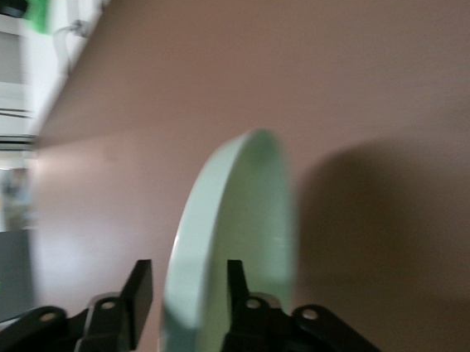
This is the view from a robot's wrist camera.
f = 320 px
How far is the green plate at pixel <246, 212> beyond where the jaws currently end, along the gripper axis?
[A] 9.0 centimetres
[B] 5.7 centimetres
B

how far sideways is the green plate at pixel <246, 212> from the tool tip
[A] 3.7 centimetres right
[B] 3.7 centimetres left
A

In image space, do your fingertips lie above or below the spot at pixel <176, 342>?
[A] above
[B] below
A

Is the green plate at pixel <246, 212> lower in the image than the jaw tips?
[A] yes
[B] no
B

